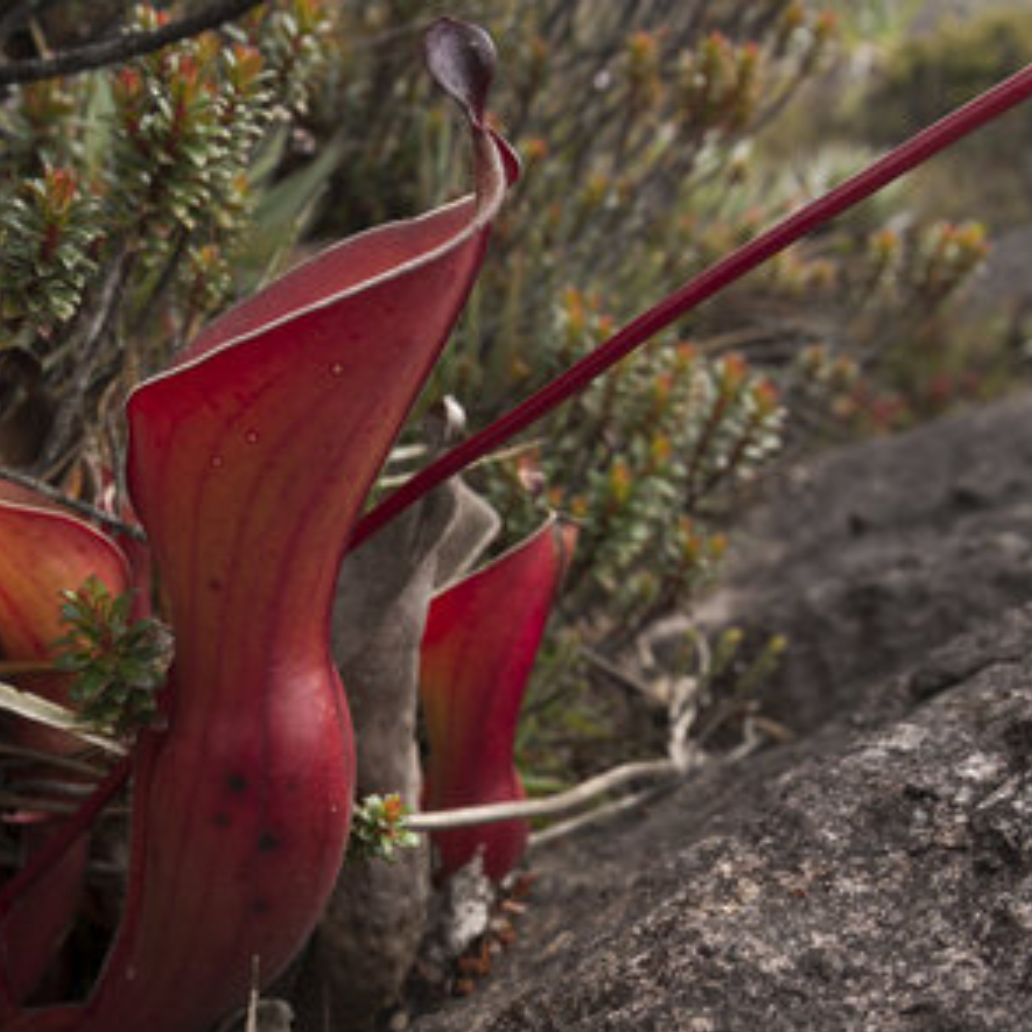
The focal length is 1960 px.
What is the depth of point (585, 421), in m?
0.630
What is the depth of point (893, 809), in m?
0.406
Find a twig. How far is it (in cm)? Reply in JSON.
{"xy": [543, 802], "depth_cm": 46.8}
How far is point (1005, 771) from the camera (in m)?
0.400
